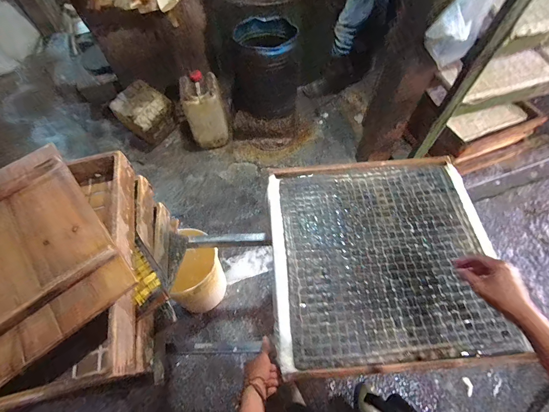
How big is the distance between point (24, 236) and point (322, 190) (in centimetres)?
74.5

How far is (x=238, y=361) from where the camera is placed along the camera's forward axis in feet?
4.405

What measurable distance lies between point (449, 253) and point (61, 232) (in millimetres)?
929

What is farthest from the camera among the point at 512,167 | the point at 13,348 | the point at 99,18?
the point at 512,167

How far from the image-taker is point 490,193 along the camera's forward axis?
1.780m

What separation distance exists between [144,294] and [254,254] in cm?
96.4

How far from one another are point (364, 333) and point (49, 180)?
0.845m

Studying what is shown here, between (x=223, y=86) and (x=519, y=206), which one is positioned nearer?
(x=519, y=206)

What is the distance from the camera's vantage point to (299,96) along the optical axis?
7.165ft

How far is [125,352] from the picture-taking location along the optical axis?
1.892ft

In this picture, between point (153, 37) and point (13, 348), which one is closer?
point (13, 348)

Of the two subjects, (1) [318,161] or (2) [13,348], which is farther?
(1) [318,161]

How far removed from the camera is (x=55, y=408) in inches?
46.91

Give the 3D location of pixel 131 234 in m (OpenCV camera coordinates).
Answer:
(-0.360, 0.071, 0.729)

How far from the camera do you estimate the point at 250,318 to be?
4.709ft

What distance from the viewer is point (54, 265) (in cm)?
62.9

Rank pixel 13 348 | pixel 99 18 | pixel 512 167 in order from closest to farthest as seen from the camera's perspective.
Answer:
pixel 13 348
pixel 99 18
pixel 512 167

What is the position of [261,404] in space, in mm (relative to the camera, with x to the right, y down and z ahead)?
(-23, 362, 530)

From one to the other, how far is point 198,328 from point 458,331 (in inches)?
44.59

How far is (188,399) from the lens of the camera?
4.131 ft

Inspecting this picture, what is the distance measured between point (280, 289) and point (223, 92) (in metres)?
1.809

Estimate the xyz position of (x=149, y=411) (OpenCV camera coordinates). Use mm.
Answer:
(-559, 922, 1302)

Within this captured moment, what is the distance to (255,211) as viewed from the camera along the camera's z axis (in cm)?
175.1
